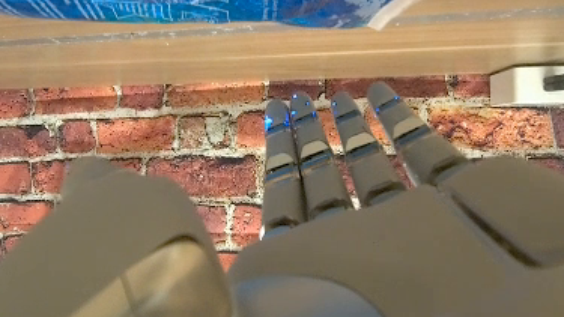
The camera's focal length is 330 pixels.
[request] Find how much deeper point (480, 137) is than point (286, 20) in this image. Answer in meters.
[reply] Around 0.293 m.
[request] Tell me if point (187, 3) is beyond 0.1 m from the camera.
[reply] Yes.
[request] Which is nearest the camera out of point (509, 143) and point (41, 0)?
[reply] Point (41, 0).
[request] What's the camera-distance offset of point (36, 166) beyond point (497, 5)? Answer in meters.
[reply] Around 0.406 m.
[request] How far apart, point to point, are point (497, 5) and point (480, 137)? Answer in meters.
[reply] Around 0.303 m.
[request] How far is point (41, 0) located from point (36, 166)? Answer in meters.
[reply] Around 0.578 m.
